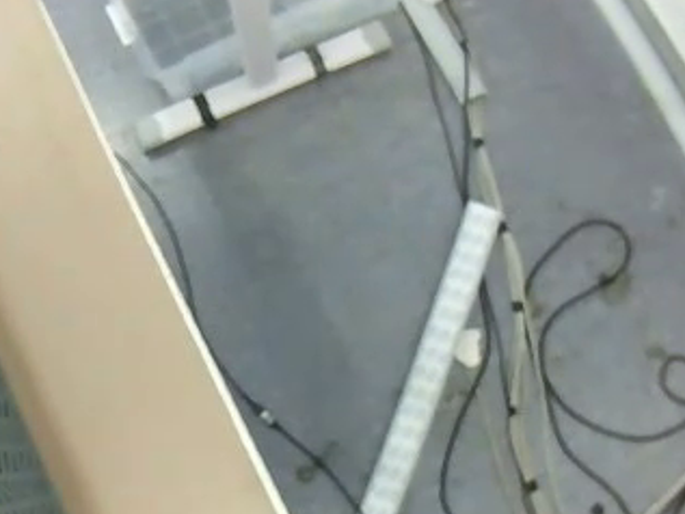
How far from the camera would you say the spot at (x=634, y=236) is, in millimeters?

1403 mm.

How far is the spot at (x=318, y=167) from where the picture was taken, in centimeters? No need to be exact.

143 cm.

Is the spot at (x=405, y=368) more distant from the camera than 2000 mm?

No.

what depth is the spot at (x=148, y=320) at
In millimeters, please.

474 mm.

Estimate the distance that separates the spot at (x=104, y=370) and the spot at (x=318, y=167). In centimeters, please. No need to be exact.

100 cm.

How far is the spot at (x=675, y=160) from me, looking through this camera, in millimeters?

1435 mm.

